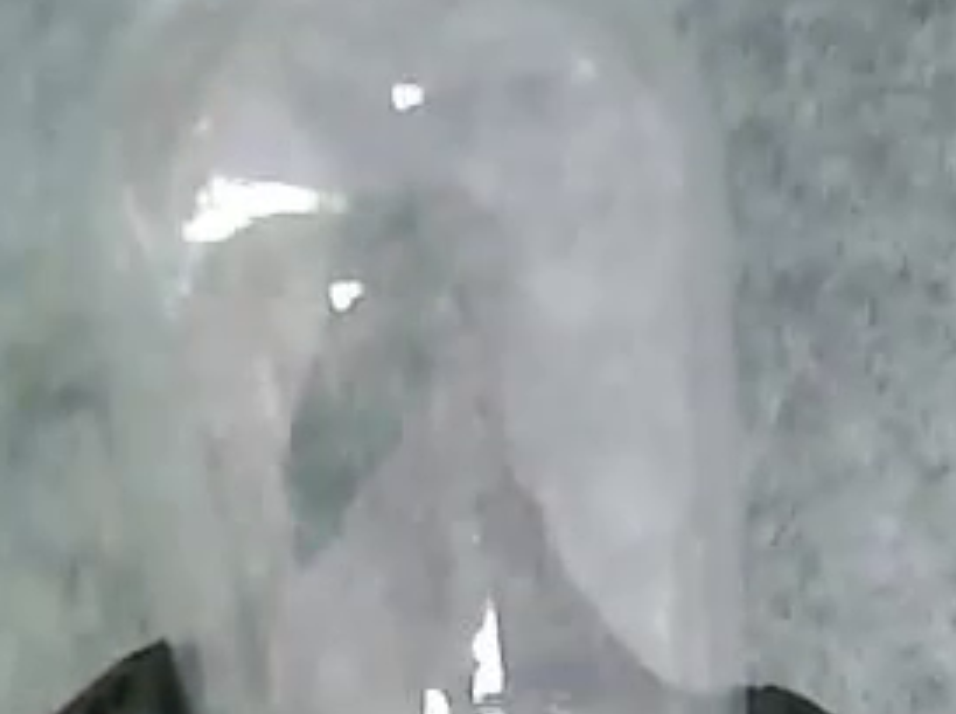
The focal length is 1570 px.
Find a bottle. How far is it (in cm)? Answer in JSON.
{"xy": [414, 271], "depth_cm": 14.6}
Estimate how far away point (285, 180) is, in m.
0.146
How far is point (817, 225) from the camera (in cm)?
17.5
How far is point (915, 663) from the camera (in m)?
0.185
